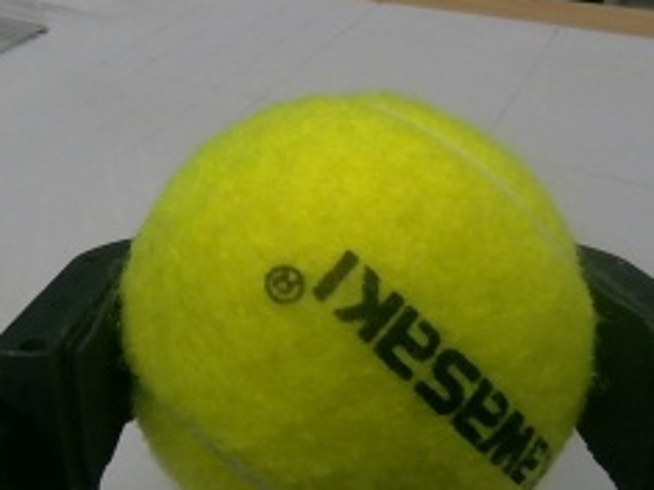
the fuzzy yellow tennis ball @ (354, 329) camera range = 66 mm
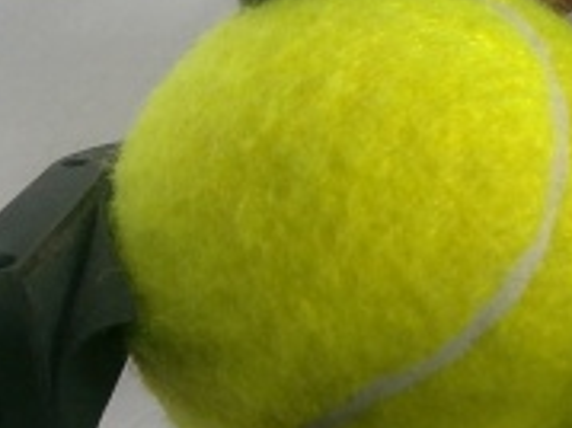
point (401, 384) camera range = 69 mm
